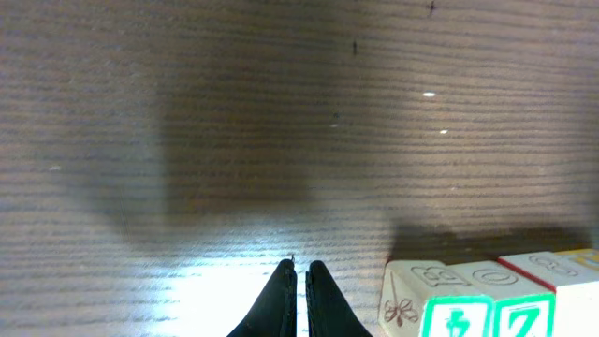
Which of the spot at 426,219 or the spot at 52,195 is the shorter distance from the camera?
Options: the spot at 426,219 | the spot at 52,195
the spot at 52,195
Identify the one closer to the camera: the spot at 132,277 or the spot at 463,230.
Options: the spot at 463,230 | the spot at 132,277
the spot at 132,277
How far is it from the spot at 491,265 over to the spot at 463,230?
Options: 0.5 centimeters | 1.0 centimeters | 2.1 centimeters | 0.3 centimeters
2.1 centimeters
what depth is the spot at 284,91 at
Options: 11.7 centimeters | 41.6 centimeters | 78.4 centimeters | 22.1 centimeters
11.7 centimeters
